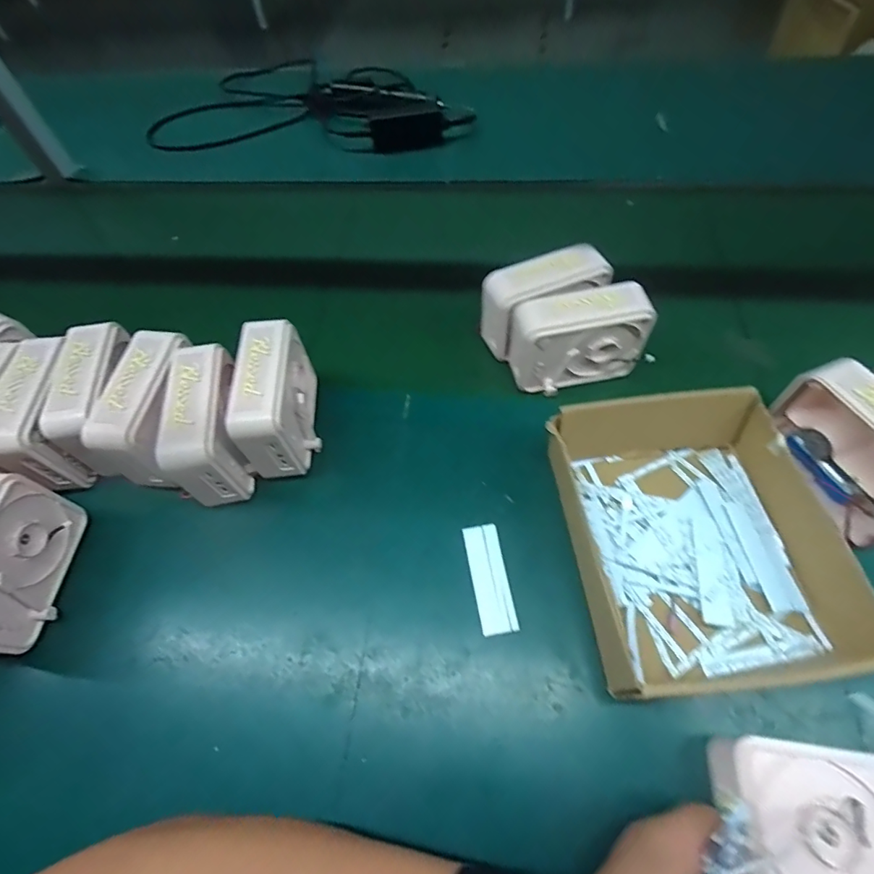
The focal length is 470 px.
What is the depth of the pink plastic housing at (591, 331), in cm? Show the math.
Endpoints: (508, 350), (656, 322)
True span ~ 15.3 cm
Span in the image = sqrt((656 - 508)**2 + (350 - 322)**2) = 151 px
Distance = focal length * true span / span in the image = 470 * 15.3 / 151 = 47.6 cm
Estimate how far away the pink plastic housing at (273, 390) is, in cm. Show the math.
Endpoints: (264, 321), (276, 478)
True span ~ 14.9 cm
Span in the image = sqrt((276 - 264)**2 + (478 - 321)**2) = 157 px
Distance = focal length * true span / span in the image = 470 * 14.9 / 157 = 44.6 cm
